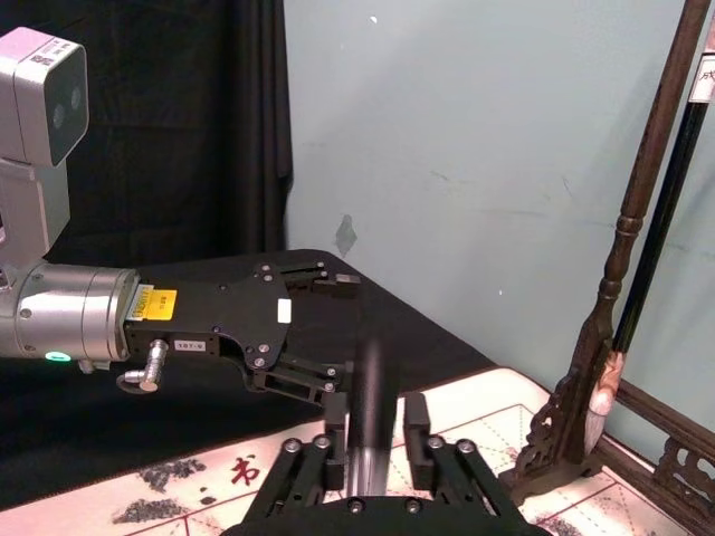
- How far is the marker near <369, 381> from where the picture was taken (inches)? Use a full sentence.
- The range from the camera to the marker near <369, 381> is 6.4 in.
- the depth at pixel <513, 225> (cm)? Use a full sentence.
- From where the picture was taken, pixel <513, 225> is about 45.8 cm away.
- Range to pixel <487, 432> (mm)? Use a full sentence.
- Pixel <487, 432> appears at a camera distance of 377 mm.
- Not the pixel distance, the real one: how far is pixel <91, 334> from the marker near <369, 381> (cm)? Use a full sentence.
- Between pixel <91, 334> and the marker near <369, 381>, the distance is 17.2 cm.
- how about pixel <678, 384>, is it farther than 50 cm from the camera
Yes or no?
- No
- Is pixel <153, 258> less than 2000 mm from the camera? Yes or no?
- Yes
